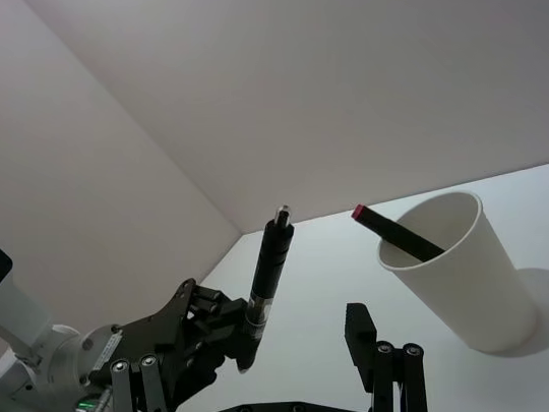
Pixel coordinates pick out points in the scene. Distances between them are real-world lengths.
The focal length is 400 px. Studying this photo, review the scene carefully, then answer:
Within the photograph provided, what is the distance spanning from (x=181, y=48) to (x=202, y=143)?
0.723 feet

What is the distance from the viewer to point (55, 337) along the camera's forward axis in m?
0.315

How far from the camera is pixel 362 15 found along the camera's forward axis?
467 millimetres

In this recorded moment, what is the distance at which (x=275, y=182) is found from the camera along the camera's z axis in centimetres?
79.7

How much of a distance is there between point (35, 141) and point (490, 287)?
0.809m

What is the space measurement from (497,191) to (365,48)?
23.6cm

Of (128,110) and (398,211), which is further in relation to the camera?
(128,110)

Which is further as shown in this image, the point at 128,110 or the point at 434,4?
the point at 128,110

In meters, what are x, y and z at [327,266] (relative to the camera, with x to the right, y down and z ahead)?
(0.082, 0.093, 0.627)

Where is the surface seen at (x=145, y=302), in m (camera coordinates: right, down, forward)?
(-0.278, 0.209, 0.853)

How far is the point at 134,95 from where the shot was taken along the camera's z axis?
854 millimetres

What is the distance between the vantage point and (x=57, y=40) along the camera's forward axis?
81.7 centimetres

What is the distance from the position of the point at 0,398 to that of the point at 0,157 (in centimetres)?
57.0

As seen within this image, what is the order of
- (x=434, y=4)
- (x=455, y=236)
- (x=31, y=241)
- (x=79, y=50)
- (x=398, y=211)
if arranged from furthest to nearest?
(x=79, y=50) > (x=31, y=241) > (x=398, y=211) > (x=434, y=4) > (x=455, y=236)

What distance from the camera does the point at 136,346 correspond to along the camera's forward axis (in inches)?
10.32

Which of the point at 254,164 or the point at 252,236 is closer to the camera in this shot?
the point at 254,164

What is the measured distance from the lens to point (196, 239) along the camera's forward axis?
3.100 feet

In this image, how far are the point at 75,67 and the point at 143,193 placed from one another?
30.6 centimetres

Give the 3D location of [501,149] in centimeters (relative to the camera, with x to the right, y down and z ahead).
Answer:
(27.1, -6.8, 48.9)

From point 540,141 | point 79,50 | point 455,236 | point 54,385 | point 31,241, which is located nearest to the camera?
point 54,385

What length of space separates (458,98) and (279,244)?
15.90 inches

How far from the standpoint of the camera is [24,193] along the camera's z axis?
0.743 meters

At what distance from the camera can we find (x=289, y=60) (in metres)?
0.571
